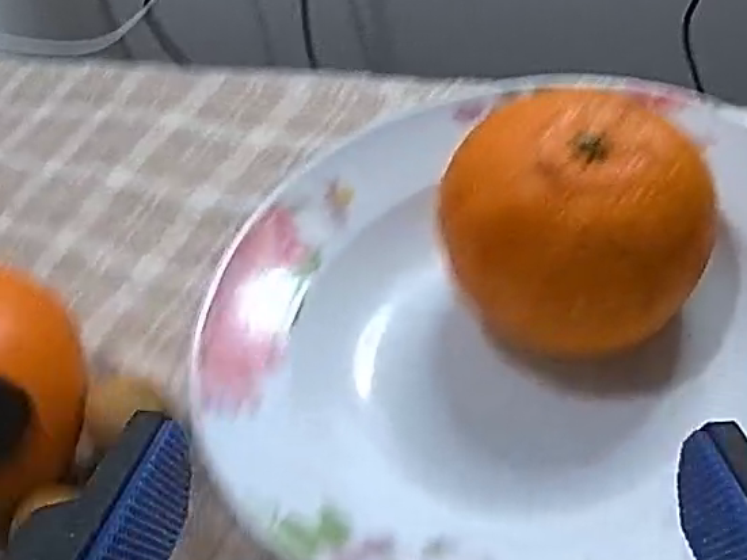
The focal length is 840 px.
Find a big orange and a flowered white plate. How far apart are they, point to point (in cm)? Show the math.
Big orange: at (575, 205), depth ≈ 19.2 cm
Flowered white plate: at (448, 480), depth ≈ 20.3 cm
Difference in the image plane ≈ 7.5 cm
Depth difference = 20.3 − 19.2 = 1.1 cm
Straight-line distance = √(difference in the image plane² + depth difference²) = √(7.5² + 1.1²) = 7.6 cm
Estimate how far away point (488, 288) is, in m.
0.204
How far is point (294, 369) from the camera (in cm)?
22.3
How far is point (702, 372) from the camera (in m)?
0.211
